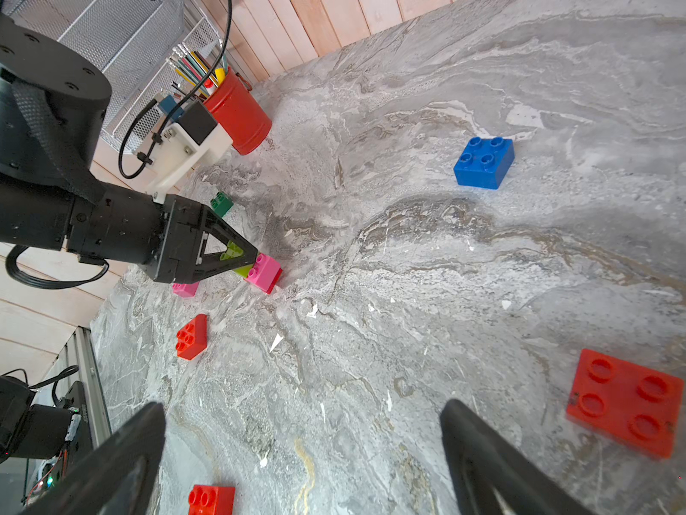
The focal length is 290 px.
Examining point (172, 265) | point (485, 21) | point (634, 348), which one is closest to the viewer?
point (634, 348)

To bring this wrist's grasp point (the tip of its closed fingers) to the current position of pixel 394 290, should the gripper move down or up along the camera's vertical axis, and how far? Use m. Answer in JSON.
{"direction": "up", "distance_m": 0.023}

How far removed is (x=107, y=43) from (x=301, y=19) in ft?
1.265

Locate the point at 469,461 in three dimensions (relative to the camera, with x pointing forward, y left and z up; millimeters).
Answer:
(88, -35, -54)

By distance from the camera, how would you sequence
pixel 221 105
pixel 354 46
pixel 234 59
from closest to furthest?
1. pixel 221 105
2. pixel 354 46
3. pixel 234 59

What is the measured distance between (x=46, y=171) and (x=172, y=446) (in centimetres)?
28.2

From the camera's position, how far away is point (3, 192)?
0.489 feet

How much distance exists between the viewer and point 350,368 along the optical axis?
0.787ft

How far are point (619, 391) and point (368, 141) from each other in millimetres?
312

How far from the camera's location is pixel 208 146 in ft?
0.791

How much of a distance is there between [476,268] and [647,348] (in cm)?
8.9

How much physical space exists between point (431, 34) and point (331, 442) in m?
0.477

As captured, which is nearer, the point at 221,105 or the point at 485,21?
the point at 485,21

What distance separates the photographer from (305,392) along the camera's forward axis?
25.0 cm

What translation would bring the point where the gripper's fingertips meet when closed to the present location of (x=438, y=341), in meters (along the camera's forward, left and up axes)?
(0.123, -0.079, -0.007)

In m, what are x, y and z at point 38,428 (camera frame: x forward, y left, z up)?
(0.350, 0.425, -0.225)

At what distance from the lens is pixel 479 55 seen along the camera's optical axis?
13.45 inches

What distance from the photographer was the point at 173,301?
1.453ft

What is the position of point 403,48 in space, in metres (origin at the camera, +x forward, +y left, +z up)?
(0.436, -0.085, 0.287)

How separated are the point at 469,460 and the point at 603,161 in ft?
0.747

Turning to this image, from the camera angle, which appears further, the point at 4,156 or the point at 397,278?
the point at 397,278

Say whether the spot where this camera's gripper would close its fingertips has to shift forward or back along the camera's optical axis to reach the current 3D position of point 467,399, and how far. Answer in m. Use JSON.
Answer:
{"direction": "forward", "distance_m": 0.099}

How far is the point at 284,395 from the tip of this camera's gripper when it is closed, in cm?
18.2

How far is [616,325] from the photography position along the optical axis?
17.9 cm

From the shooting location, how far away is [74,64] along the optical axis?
0.485 feet

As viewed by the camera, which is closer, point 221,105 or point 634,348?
point 634,348

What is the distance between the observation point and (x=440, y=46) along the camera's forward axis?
0.391 meters
